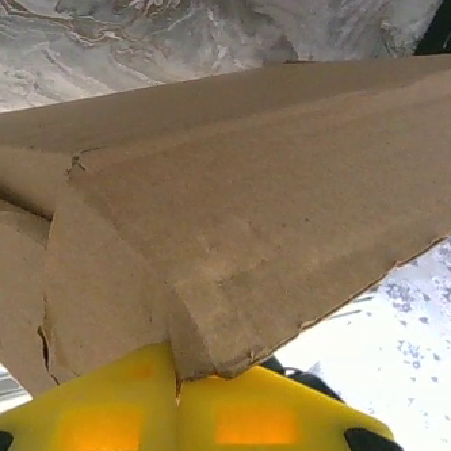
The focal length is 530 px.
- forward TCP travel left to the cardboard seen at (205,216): 1.9 cm
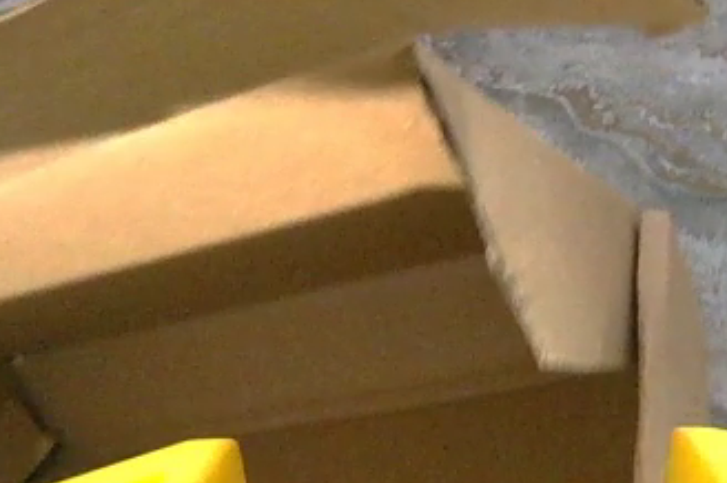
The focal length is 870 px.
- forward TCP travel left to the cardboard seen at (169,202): 10.0 cm
